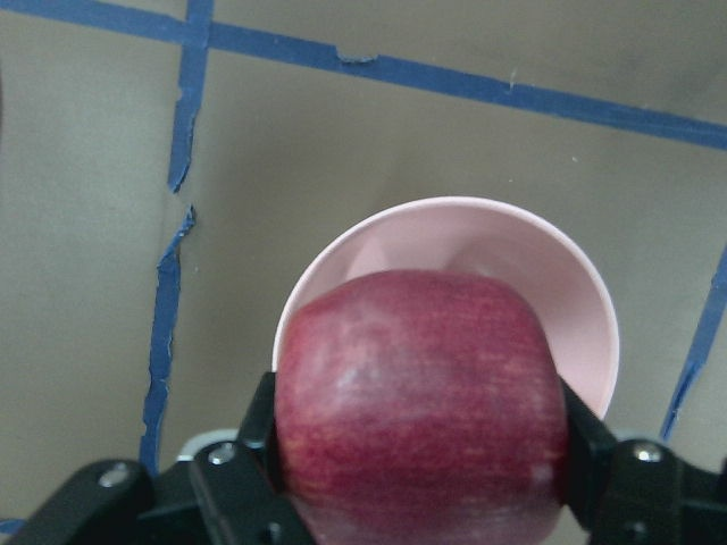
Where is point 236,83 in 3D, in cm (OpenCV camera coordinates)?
(-5.4, -7.4, 21.1)

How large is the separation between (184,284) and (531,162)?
15.6 centimetres

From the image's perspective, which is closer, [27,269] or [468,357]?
[468,357]

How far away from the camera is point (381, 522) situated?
0.395 feet

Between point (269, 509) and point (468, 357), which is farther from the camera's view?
point (468, 357)

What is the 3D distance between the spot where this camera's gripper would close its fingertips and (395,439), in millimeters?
42

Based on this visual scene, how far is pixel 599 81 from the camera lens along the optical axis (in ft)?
0.711

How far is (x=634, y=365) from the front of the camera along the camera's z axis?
24.8 centimetres

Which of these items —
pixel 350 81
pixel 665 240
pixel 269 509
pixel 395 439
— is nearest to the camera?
pixel 269 509

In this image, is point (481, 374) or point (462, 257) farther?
point (462, 257)

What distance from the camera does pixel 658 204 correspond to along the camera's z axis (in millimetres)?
230

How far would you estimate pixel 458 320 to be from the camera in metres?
0.130

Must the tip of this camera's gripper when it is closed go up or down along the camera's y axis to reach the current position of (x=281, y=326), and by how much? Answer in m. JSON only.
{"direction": "up", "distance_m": 0.019}

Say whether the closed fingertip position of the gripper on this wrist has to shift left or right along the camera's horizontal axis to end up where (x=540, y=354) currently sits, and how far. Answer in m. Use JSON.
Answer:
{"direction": "right", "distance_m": 0.030}

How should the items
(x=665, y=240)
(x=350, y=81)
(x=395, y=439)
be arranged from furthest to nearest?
(x=665, y=240), (x=350, y=81), (x=395, y=439)

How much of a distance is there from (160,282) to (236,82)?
90mm

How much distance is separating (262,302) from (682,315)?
190 millimetres

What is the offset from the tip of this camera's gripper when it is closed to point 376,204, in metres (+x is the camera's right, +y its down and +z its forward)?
(-0.010, -0.066, 0.066)

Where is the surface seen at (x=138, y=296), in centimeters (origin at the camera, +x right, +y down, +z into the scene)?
(-10.1, 1.1, 23.0)

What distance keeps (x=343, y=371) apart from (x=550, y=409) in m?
0.049

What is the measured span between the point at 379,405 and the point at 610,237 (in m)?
0.158

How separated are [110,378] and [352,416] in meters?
0.163

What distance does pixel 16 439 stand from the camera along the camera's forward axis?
0.243 m

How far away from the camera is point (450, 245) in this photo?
0.219m

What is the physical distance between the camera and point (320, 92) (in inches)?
8.39

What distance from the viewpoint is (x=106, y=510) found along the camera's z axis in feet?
0.294

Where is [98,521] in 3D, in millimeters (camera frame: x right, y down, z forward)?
(-45, 42, 88)
